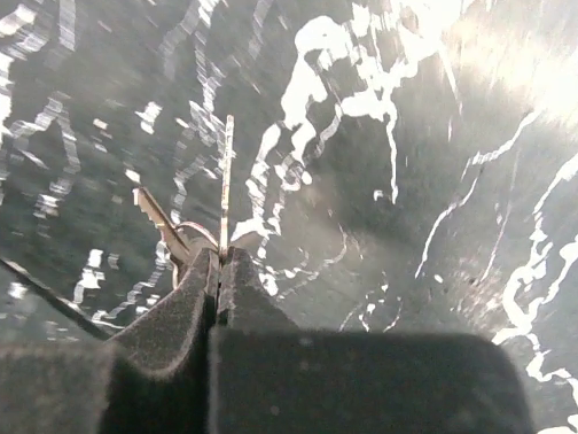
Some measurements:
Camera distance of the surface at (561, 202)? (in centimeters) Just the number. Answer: 22.8
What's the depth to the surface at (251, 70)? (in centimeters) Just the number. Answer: 24.5
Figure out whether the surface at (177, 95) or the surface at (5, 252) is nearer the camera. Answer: surface at (177, 95)
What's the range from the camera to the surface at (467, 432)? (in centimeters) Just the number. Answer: 3.1
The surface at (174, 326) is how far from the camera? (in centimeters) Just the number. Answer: 8.5
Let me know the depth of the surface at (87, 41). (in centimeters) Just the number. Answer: 26.2
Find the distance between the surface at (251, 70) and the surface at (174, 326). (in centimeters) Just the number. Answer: 18.5
